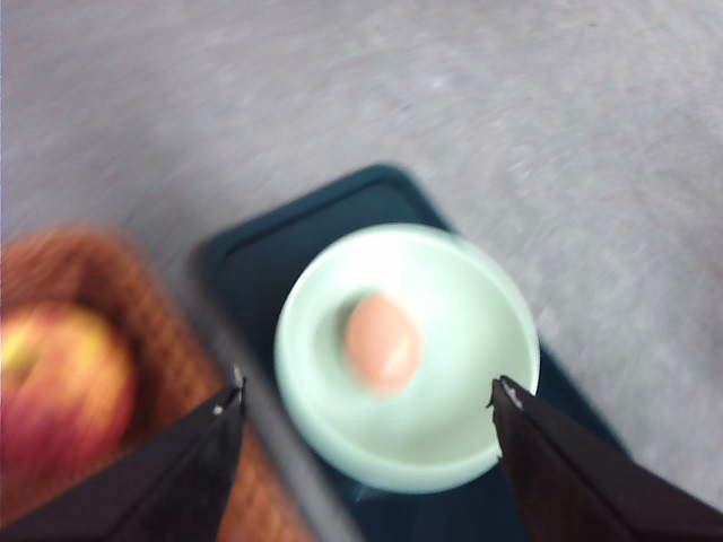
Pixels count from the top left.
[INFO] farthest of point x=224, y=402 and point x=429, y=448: point x=429, y=448
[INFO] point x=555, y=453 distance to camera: 3.6 in
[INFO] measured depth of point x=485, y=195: 15.5 in
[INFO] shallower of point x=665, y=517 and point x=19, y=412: point x=665, y=517
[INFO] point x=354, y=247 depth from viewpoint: 11.6 in
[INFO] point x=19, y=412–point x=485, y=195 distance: 12.4 in
